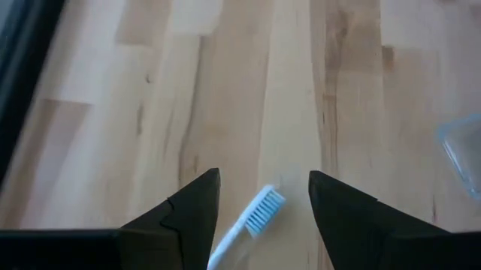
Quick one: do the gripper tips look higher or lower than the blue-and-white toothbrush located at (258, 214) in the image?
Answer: Higher.
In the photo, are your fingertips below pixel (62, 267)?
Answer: No.
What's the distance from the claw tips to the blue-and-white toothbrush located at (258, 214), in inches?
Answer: Roughly 2.0 in.
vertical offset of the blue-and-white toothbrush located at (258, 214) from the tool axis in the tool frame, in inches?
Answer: 1.6 in down.
